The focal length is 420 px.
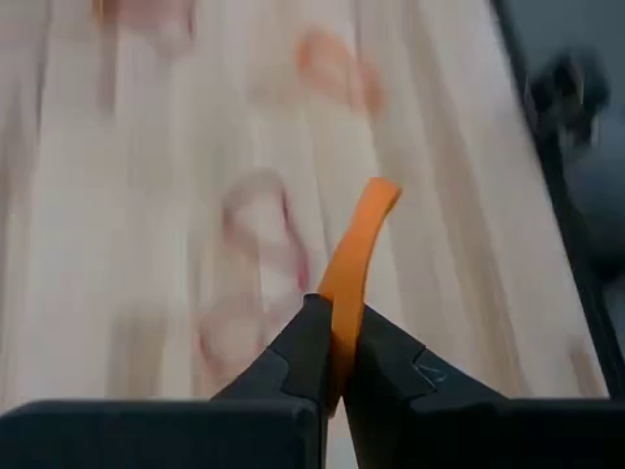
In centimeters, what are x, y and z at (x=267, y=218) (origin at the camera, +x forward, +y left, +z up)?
(27.1, 2.9, 1.0)

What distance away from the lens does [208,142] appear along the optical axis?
0.909ft

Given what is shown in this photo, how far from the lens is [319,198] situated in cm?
28.5

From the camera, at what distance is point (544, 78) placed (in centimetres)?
33.4

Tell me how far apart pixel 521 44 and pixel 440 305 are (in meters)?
0.26

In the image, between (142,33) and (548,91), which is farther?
(548,91)

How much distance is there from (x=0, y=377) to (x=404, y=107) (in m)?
0.31

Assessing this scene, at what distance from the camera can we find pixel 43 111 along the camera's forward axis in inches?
10.05

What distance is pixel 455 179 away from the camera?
318 mm

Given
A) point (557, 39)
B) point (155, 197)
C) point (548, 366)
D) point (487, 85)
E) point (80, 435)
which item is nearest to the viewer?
point (80, 435)

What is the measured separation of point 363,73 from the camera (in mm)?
329

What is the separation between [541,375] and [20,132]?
14.45 inches

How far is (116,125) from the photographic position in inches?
10.41

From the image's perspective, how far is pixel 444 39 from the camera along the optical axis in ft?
1.19

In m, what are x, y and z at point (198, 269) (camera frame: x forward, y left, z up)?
(0.249, 0.068, -0.021)

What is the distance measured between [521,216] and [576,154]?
7.7 cm

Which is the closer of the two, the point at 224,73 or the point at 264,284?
the point at 264,284

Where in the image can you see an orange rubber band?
(360, 241)
